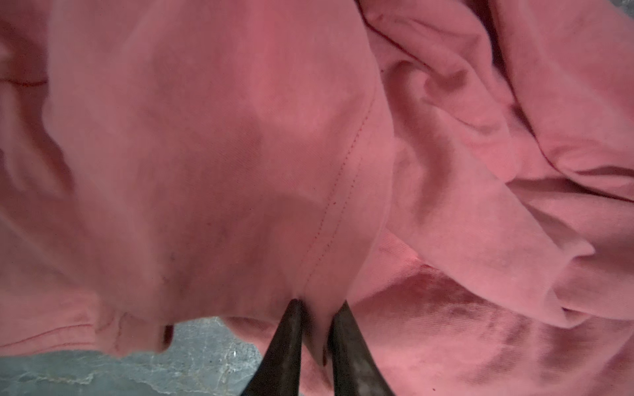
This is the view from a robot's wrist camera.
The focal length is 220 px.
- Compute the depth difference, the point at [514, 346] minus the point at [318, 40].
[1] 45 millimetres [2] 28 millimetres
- 2
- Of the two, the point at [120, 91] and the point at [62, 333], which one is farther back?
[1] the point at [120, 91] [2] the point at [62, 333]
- 2
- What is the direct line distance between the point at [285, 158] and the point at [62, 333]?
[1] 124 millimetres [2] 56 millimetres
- 1
